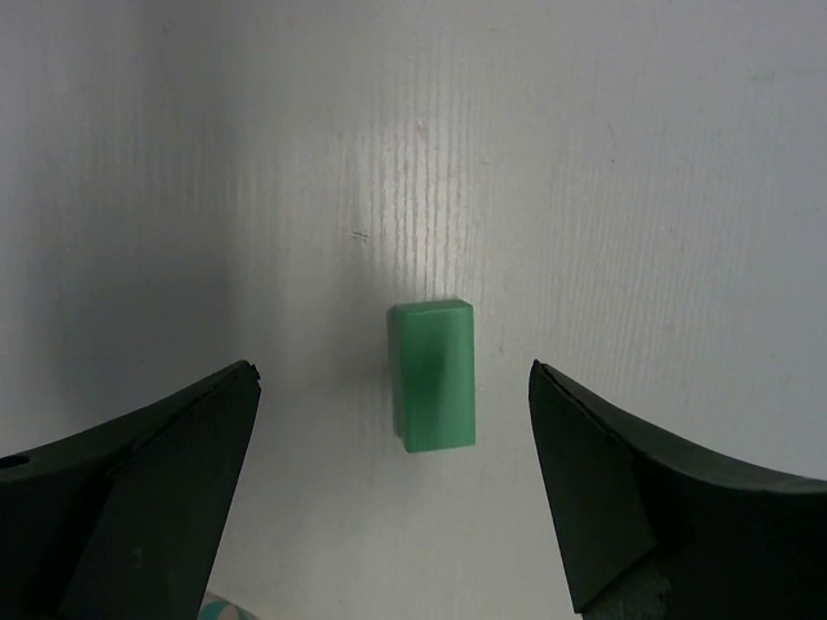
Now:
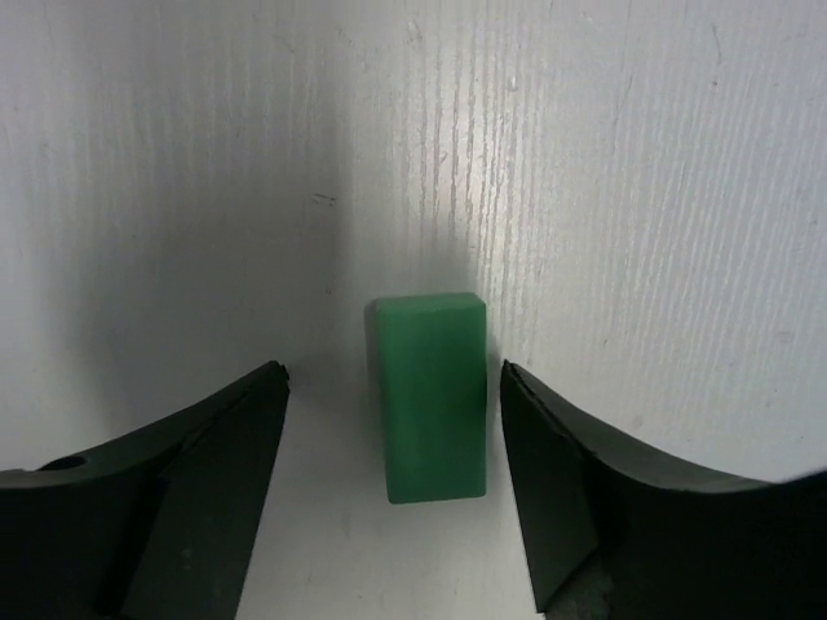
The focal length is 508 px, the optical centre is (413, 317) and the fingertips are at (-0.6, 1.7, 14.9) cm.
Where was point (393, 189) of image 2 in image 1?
[406, 229]
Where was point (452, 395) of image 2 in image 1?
[452, 371]
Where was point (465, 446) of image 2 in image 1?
[461, 408]
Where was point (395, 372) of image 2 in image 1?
[411, 355]
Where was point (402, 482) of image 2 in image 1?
[415, 438]
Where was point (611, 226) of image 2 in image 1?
[552, 253]
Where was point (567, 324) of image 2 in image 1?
[526, 321]
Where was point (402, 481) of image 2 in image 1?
[415, 437]
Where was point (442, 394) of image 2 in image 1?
[444, 371]
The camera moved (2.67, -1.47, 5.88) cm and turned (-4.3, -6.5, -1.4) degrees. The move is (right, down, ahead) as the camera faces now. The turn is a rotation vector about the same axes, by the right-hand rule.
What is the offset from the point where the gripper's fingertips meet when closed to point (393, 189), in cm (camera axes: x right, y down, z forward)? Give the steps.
Same point in image 1: (406, 229)
Lens distortion: small
With the camera's turn undone = (406, 229) rotated by (4.3, 6.5, 1.4) degrees = (467, 189)
Disparity in x = 467 − 393 = 74 px
Pixels from centre = 467 − 413 = 54 px
Depth = (focal length × move right − pixels from centre × move ahead) / disparity = (508 × 2.67 − 54 × 5.88) / 74 = (1356.36 − 317.52) / 74 = 1038.84 / 74 = 14.0 cm
Right of the camera = (x − centre x) × depth / focal length = (393 − 413) × 14.0 / 508 = -0.6 cm
Down from the camera = (y − centre y) × depth / focal length = (189 − 317) × 14.0 / 508 = -3.5 cm
From the fingertips = (right, down, depth) − fingertips = (-0.6, -3.5, 14.0) − (-0.6, 1.7, 14.9) = (0.0, -5.2, -0.9) cm
Between the fingers? no
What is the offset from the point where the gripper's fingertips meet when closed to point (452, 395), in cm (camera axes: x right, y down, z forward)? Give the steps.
Same point in image 1: (452, 371)
Lens distortion: small
With the camera's turn undone = (452, 371) rotated by (4.3, 6.5, 1.4) degrees = (510, 335)
Disparity in y = 335 − 395 = -60 px
Pixels from centre = 335 − 317 = 18 px
Depth = (focal length × move down − pixels from centre × move ahead) / disparity = (508 × (-1.47) − 18 × 5.88) / (-60) = (-746.76 − 105.84) / (-60) = -852.6 / (-60) = 14.2 cm
Right of the camera = (x − centre x) × depth / focal length = (452 − 413) × 14.2 / 508 = 1.1 cm
Down from the camera = (y − centre y) × depth / focal length = (395 − 317) × 14.2 / 508 = 2.2 cm
From the fingertips = (right, down, depth) − fingertips = (1.1, 2.2, 14.2) − (-0.6, 1.7, 14.9) = (1.7, 0.5, -0.7) cm
Between the fingers? yes
